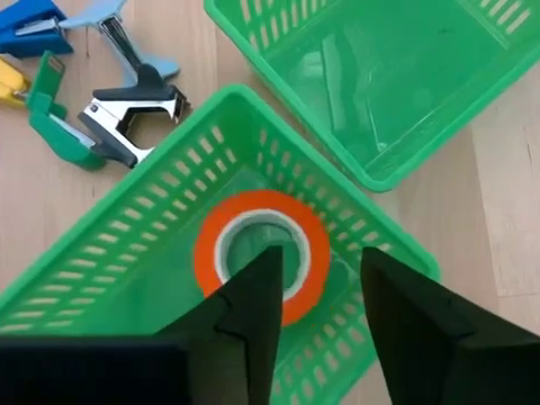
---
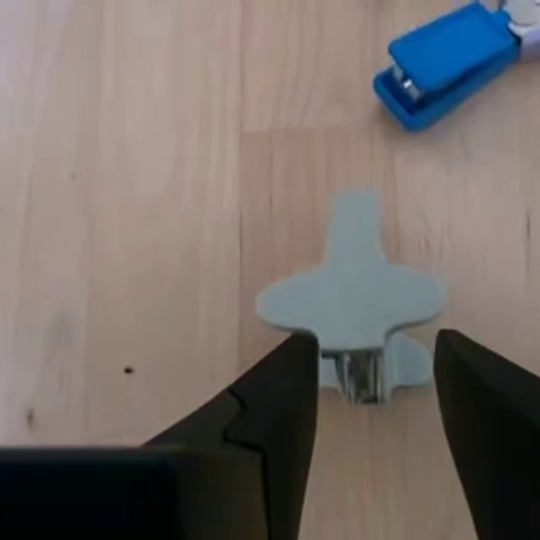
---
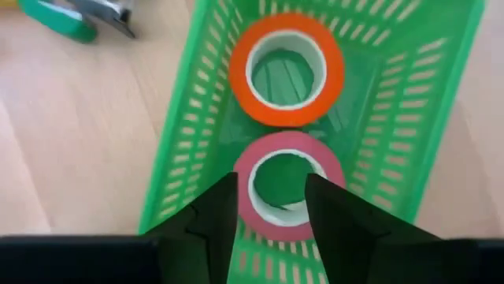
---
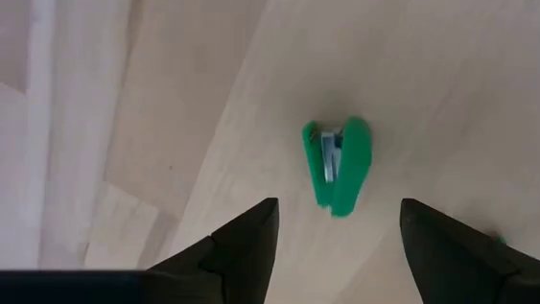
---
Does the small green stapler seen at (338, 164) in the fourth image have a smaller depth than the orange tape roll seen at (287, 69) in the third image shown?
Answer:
yes
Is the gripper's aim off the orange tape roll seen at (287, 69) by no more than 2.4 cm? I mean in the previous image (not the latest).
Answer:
no
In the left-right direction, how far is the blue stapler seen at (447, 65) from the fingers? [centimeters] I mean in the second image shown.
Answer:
right: 1.7
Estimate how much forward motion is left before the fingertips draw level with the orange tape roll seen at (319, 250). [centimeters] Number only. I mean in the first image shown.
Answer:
5.1
